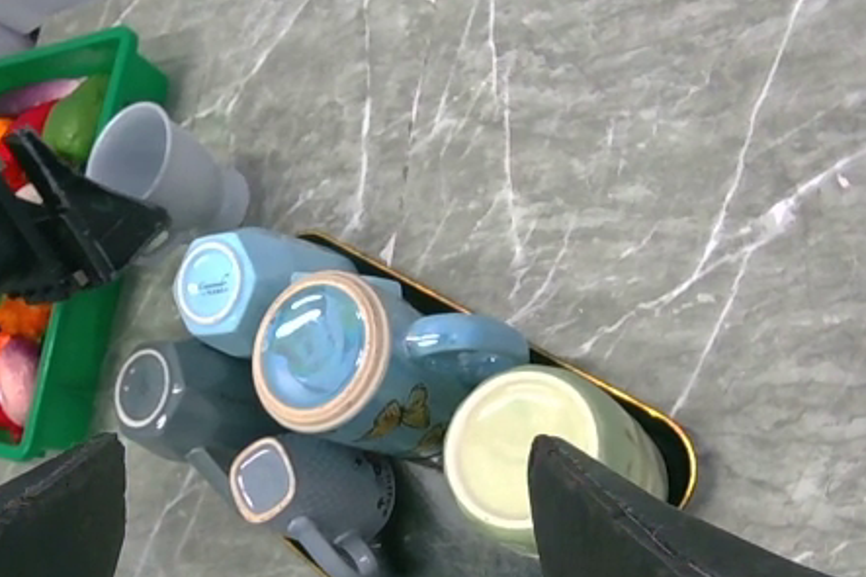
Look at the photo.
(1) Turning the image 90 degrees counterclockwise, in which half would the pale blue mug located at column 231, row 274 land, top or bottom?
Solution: bottom
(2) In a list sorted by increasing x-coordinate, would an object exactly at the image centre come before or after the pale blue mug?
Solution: after
